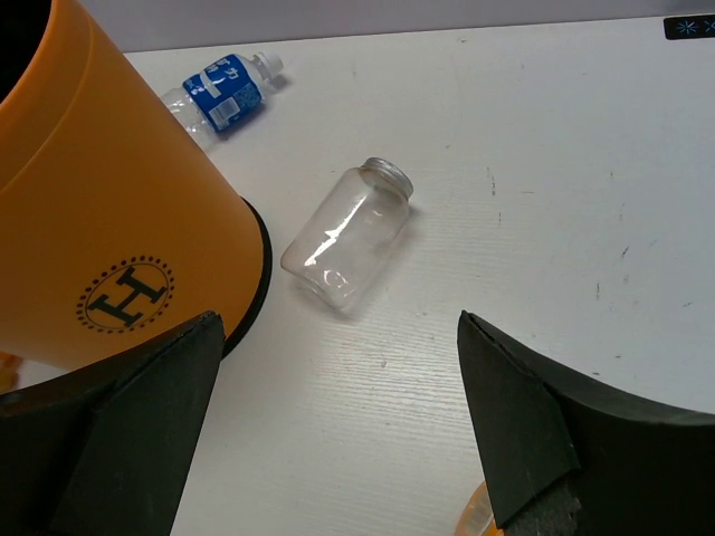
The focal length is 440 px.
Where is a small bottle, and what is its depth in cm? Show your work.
Pixel: (339, 250)
Opposite edges: (311, 287), (399, 169)
Size in the image = √((399 − 311)² + (287 − 169)²) = 147 px
Physical size ≈ 12.8 cm
Depth = focal length × physical size ÷ size in the image = 440 × 12.8 ÷ 147 = 38.3 cm
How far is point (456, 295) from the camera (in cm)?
38.3
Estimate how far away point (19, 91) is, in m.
0.196
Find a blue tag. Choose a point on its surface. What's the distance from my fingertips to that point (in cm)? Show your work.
Where the fingertips would meet: pixel (339, 323), depth ≈ 14.9 cm
Blue tag: pixel (221, 89), depth ≈ 48.7 cm
Forward = object depth − fingertip depth = 48.7 − 14.9 = 33.8 cm
Right of the fingertips ≈ -14.6 cm
Down from the fingertips ≈ -22.4 cm
Straight-line distance = √(forward² + right² + down²) = √(33.8² + (-14.6)² + (-22.4)²) = 43.1 cm
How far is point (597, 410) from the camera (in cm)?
6.9
